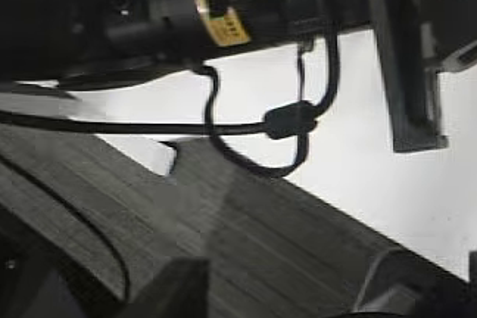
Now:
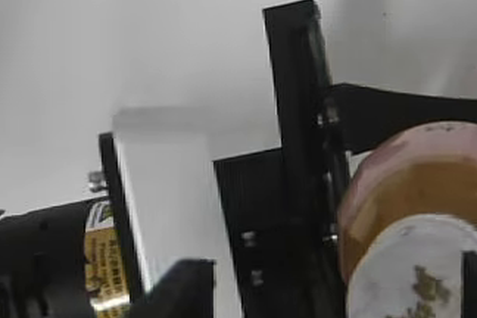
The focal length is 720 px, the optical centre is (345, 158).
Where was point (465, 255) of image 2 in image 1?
on the gripper
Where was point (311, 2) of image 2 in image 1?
out of view
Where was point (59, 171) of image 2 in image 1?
hidden
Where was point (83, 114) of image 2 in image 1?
out of view
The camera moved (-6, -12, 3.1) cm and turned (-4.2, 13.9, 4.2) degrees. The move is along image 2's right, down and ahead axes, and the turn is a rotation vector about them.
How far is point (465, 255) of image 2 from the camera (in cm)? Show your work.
Same point in image 1: it moves with the camera, so can't triangulate
Depth: about 11.7 cm
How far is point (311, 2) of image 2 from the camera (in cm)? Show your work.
Same point in image 1: out of view, so can't triangulate
Depth: about 24.2 cm
